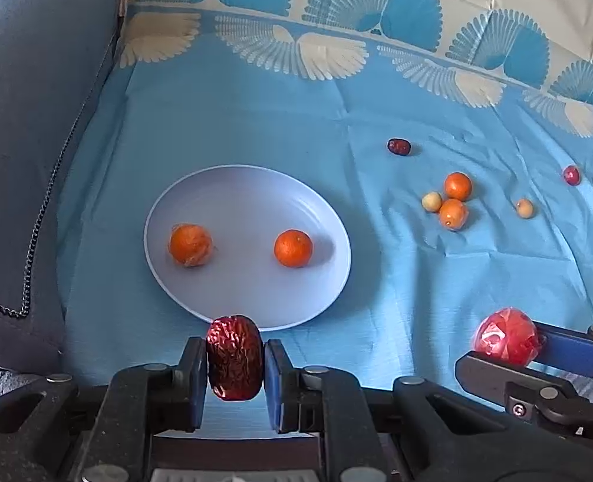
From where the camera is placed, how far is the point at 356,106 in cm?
62.7

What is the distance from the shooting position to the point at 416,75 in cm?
72.8

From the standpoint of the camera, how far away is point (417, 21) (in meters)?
0.730

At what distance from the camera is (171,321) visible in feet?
1.179

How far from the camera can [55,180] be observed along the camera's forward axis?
38.5 cm

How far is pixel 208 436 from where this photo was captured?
0.317m

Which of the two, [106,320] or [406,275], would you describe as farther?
[406,275]

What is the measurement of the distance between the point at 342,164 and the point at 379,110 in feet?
0.487

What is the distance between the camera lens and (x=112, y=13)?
550 millimetres

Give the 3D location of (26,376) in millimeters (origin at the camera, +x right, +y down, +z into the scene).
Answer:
(-194, 100, 266)

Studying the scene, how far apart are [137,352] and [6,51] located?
0.312 m

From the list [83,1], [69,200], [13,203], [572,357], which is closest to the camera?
[572,357]

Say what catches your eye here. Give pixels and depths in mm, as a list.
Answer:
- blue patterned cloth [368,262]: 455 mm
- wrinkled red date [234,357]: 134 mm
- small red fruit [572,174]: 635 mm
- denim-blue armrest [3,132]: 292 mm
- pale blue plate [250,203]: 457 mm
- dark date [399,147]: 572 mm

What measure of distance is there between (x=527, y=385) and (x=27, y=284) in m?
0.332

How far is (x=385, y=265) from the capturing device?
455mm

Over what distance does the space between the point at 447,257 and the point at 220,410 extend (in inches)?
11.73

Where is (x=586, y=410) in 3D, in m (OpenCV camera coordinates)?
(0.098, 0.054, 0.114)

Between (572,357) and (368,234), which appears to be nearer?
(572,357)
